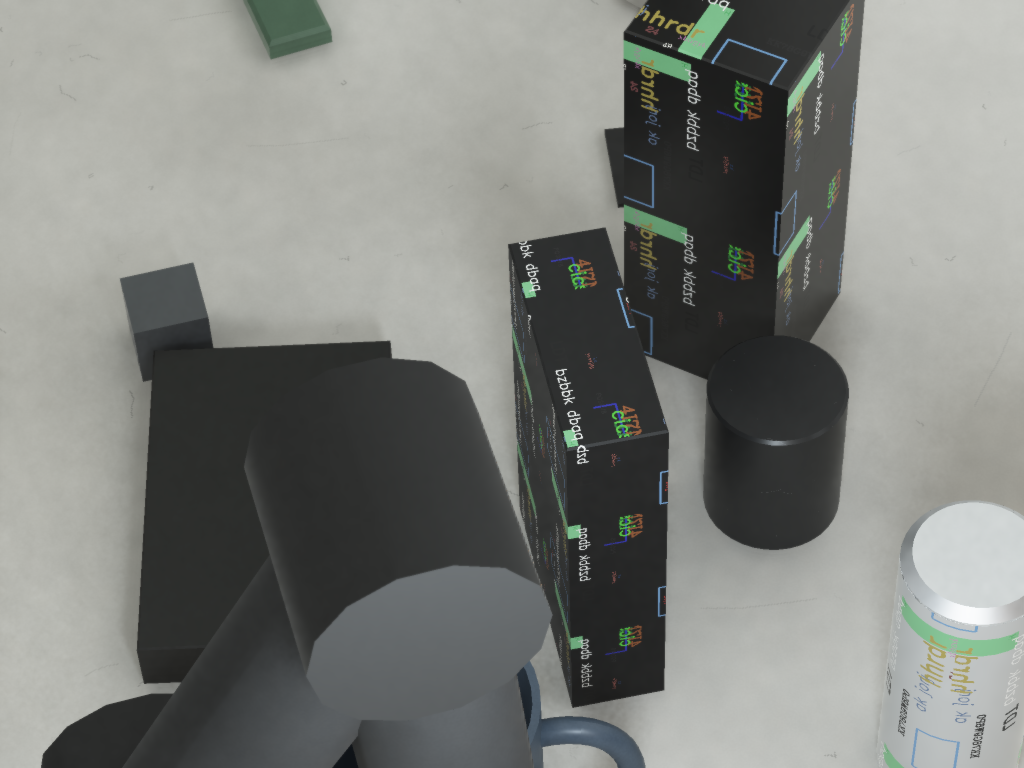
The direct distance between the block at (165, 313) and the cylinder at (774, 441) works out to 269 millimeters.
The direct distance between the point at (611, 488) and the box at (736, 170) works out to 162 millimeters.
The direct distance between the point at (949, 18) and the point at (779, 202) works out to 276 millimeters.
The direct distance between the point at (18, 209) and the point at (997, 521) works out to 499 millimeters.
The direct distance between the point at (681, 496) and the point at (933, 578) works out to 208 millimeters.
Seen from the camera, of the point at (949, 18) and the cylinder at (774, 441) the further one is the point at (949, 18).
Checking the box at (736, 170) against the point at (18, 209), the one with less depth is the box at (736, 170).
